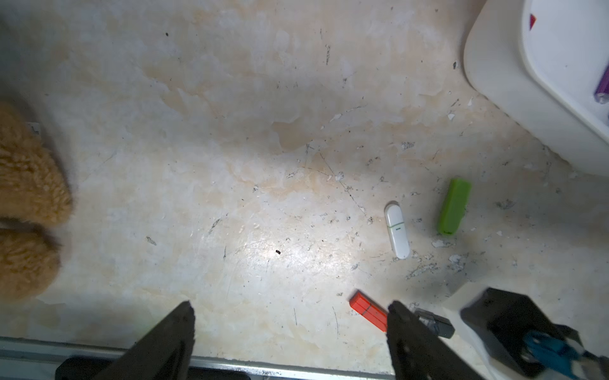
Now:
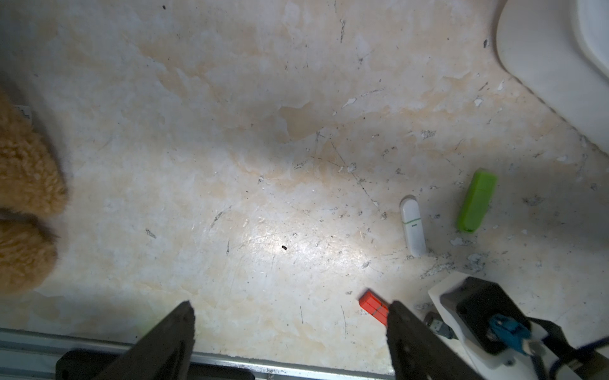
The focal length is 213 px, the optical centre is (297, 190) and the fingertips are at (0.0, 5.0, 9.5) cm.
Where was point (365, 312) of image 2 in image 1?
[355, 313]
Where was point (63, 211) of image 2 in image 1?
[68, 220]
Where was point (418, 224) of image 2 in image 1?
[401, 227]
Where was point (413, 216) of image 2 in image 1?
[397, 220]
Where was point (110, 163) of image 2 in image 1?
[114, 175]
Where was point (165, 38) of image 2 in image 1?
[167, 61]
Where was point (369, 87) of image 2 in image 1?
[353, 104]
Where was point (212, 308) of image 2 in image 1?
[210, 312]
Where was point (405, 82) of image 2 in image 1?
[385, 99]
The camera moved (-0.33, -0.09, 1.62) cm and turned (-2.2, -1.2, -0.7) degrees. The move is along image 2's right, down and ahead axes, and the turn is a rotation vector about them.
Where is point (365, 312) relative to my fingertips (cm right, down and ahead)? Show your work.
In image 1: (355, 313)
Lens distortion: small
Without the rotation = (355, 313) rotated by (2.2, 1.2, 0.7) degrees = (357, 304)
Disparity in x = 357 - 365 = -8 px, too small to triangulate
Estimated depth ≈ 23.3 cm
Right of the camera ≈ 7.4 cm
Down from the camera ≈ 12.6 cm
From the fingertips = (right, down, depth) - fingertips = (7.4, 12.6, 23.3) - (0.0, 5.0, 9.5) = (7.4, 7.6, 13.8) cm
Would closing now pinch that exact spot? no
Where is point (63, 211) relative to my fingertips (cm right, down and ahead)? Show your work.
In image 1: (68, 220)
Lens distortion: small
Without the rotation = (68, 220) rotated by (2.2, 1.2, 0.7) degrees = (78, 208)
Disparity in x = 78 - 63 = 15 px
Pixels from centre = 78 - 297 = -219 px
Depth = (focal length × move right - pixels from centre × move ahead) / disparity = (213 × (-0.33) - (-219) × 1.62) / 15 = (-70.29 - (-354.78)) / 15 = 284.49 / 15 = 19.0 cm
Right of the camera ≈ -20.9 cm
Down from the camera ≈ 1.7 cm
From the fingertips = (right, down, depth) - fingertips = (-20.9, 1.7, 19.0) - (0.0, 5.0, 9.5) = (-20.9, -3.3, 9.5) cm
Would closing now pinch that exact spot? no
